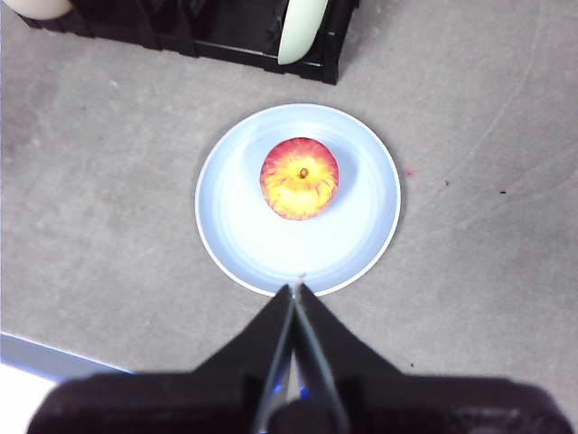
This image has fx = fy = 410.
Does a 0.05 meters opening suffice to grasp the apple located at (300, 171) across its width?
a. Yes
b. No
b
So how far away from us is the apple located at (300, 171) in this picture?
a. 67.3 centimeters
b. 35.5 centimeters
b
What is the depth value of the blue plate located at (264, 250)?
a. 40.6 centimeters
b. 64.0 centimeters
a
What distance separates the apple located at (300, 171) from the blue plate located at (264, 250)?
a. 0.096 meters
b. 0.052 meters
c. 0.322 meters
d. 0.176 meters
a
